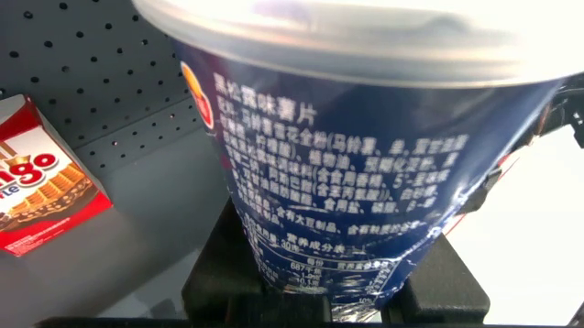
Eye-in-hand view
1. How far is the red wafer box at (40, 186) from where the picture was taken? (Unit: cm) Write numbers in words.
Twenty-four centimetres
2. If you measured from the camera, would the point at (80, 123) or the point at (35, 56) be closer?
The point at (35, 56)
3. Using depth, how far is the point at (170, 229) from the red wafer box at (40, 186)? (Unit: cm) Write numbers in words.
Twelve centimetres
4. How far off is the point at (130, 273) from whoever took this picture? (Unit: cm) Write numbers in words.
Twenty-nine centimetres
5. How much farther off is the point at (173, 89) than the point at (32, 177)? (Unit: cm) Write numbers in words.
Ten centimetres
6. Let me know whether the point at (171, 248) is farther from the camera than 24 centimetres.
Yes
